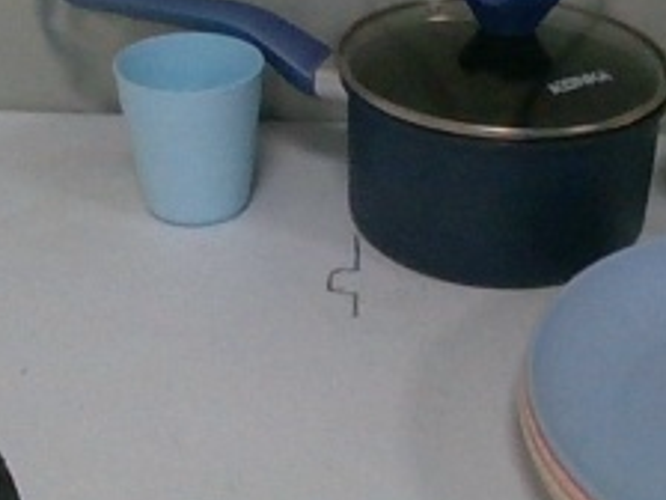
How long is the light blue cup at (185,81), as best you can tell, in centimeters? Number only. 10.2
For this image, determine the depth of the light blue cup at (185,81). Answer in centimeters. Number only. 63.7
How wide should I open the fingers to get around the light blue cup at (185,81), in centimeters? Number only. 6.3
